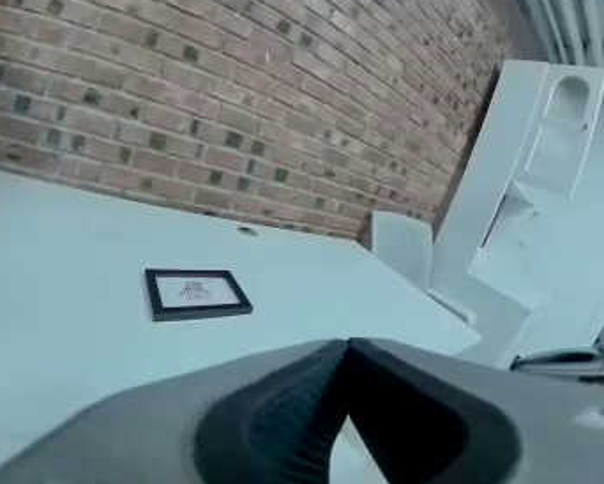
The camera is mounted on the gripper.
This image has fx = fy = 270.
Which sits further from the lens, the spot at (133,355) or the spot at (562,318)?

the spot at (562,318)

Which of the spot at (513,264) or the spot at (470,287) is the shorter distance from the camera?

the spot at (470,287)

By what amount is the spot at (585,255) deeper than the spot at (544,96)?

20.4 inches

What's the range from the camera to the spot at (477,315)?

42.2 inches

Give me the direct distance from the spot at (544,96) to the spot at (585,255).

54.7 inches

